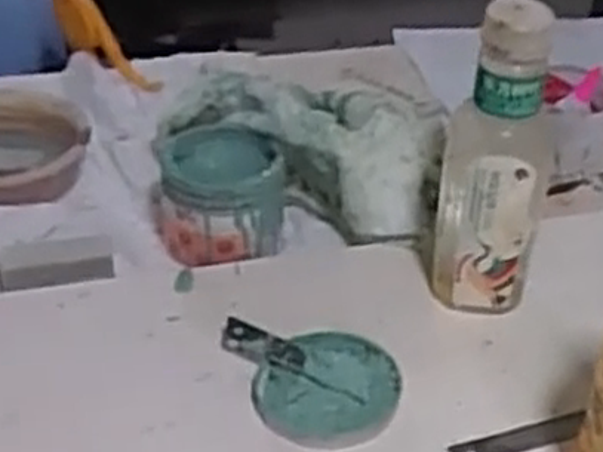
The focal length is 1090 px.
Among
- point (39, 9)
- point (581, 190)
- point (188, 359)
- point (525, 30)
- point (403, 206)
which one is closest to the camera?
point (525, 30)

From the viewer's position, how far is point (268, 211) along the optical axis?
0.739m

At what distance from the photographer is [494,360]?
66.9 centimetres

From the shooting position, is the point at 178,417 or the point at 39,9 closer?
the point at 178,417

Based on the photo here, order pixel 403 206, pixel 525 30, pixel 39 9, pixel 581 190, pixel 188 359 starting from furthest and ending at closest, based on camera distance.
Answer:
pixel 39 9 > pixel 581 190 > pixel 403 206 > pixel 188 359 > pixel 525 30

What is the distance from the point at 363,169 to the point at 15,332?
0.808 feet

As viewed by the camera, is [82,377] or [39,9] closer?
[82,377]

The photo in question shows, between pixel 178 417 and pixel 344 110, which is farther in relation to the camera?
pixel 344 110

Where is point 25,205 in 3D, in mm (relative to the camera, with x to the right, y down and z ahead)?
(-192, -14, 811)

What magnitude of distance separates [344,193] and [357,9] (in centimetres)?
123.9

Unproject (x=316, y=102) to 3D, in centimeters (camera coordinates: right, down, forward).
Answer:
(1.2, -8.9, 80.0)

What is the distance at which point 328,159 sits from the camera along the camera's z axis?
74.3 cm

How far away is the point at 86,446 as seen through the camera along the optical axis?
633 millimetres

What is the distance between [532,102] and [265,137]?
21.9 centimetres

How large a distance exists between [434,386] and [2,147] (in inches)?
16.31

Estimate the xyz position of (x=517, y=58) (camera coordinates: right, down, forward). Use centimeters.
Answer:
(12.2, -9.5, 60.6)

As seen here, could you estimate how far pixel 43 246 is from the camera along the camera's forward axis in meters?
0.761

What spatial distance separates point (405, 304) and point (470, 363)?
6.5cm

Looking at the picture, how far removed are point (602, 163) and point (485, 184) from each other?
273mm

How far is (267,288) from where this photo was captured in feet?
2.349

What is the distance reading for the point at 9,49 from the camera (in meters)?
1.114

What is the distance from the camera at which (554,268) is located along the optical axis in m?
0.774

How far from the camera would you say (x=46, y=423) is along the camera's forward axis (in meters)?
0.654
